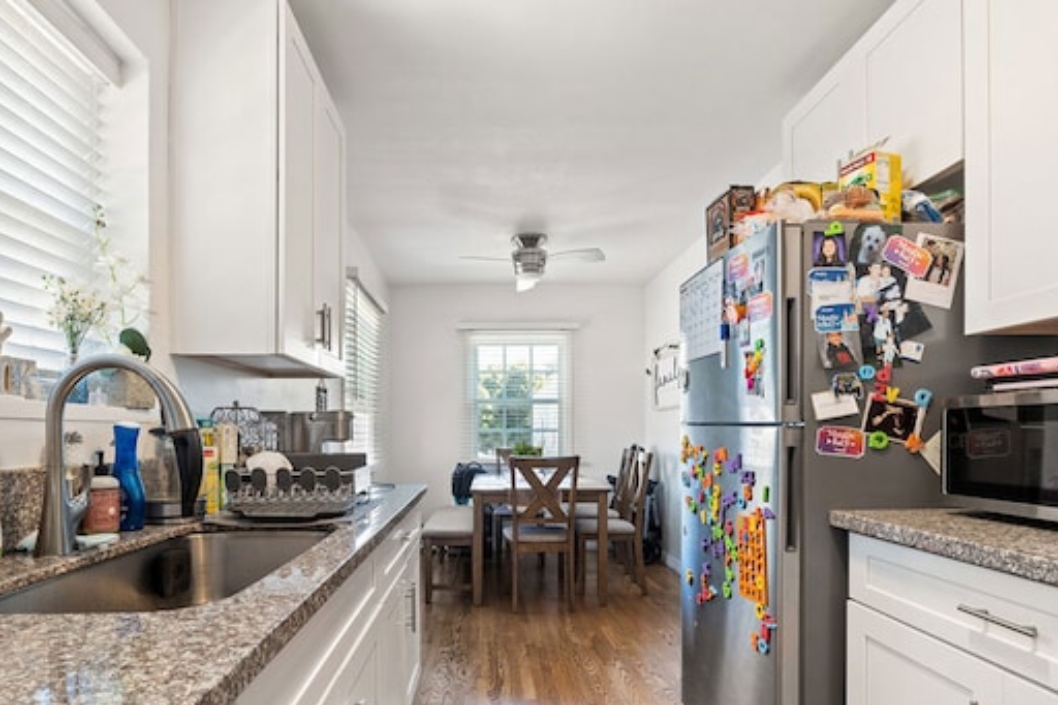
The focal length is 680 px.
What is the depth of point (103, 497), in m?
1.40
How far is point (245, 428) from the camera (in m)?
2.25
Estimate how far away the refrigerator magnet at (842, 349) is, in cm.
169.7
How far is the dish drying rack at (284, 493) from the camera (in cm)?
171.0
